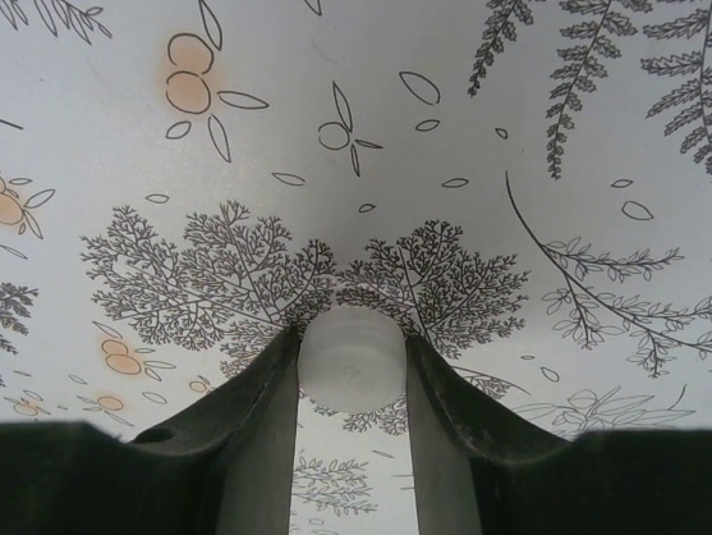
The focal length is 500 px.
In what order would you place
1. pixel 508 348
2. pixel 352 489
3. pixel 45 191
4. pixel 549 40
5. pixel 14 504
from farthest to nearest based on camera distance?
pixel 352 489 > pixel 508 348 > pixel 45 191 > pixel 549 40 > pixel 14 504

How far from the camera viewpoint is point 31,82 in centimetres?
10.6

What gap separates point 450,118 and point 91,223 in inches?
3.63

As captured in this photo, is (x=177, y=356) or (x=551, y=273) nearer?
(x=551, y=273)

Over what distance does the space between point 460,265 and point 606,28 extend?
6.0 centimetres

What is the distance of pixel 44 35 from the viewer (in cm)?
10.0

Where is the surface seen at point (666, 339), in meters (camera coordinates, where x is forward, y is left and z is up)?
(0.142, -0.089, -0.021)

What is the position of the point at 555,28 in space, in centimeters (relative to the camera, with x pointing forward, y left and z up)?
(9.4, -3.8, 4.5)

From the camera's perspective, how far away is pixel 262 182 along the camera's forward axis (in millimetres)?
118

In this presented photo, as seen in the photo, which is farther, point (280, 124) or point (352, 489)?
point (352, 489)

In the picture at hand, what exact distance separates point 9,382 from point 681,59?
0.212 meters

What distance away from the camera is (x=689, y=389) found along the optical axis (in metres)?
0.155

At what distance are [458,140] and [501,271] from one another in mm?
39

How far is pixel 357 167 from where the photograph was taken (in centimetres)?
11.5

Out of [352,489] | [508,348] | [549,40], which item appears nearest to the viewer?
[549,40]

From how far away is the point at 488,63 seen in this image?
0.099 meters

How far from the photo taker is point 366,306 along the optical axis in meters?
0.141

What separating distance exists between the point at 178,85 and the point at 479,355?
4.26 inches

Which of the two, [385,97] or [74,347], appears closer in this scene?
[385,97]

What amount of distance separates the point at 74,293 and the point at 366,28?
109mm

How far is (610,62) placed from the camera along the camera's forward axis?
98mm

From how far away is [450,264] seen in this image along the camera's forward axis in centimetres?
13.0

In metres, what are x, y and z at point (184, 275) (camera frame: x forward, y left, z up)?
(0.137, 0.047, -0.002)
